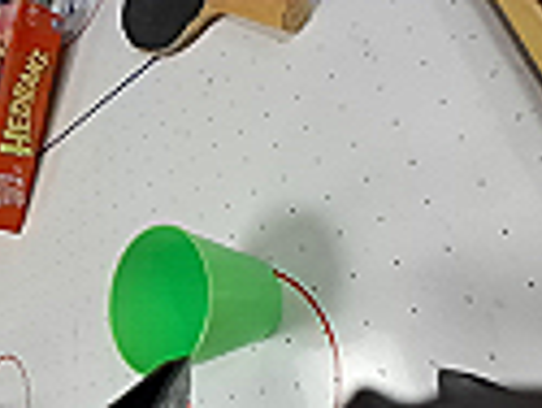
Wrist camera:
[INFO] deeper object, the point at (201, 184) vs the point at (409, 123): the point at (201, 184)
[INFO] more distant of the point at (431, 258) / the point at (236, 71): the point at (236, 71)
[INFO] the point at (19, 340) compared to the point at (340, 106), nearer: the point at (340, 106)
